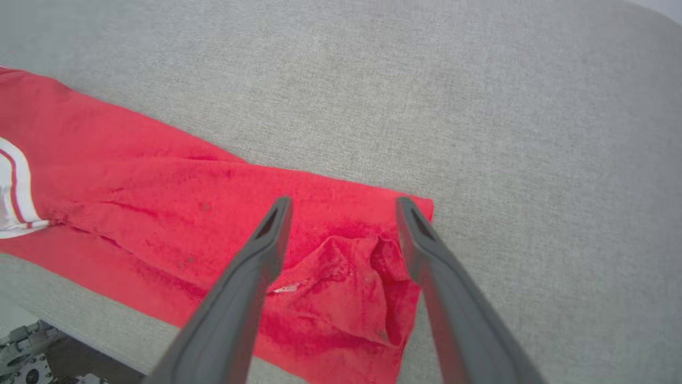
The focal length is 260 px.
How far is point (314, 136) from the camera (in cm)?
21.8
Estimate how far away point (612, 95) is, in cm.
22.6
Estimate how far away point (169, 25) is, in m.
0.28
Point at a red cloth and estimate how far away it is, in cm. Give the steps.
Location: (152, 203)
Edge pixels: (166, 321), (222, 150)
Size in the image = sqrt((222 - 166)**2 + (321 - 150)**2) = 180 px
True size ~ 13.6 cm
Distance from the camera = focal length * true size / size in the image = 260 * 13.6 / 180 = 19.6 cm
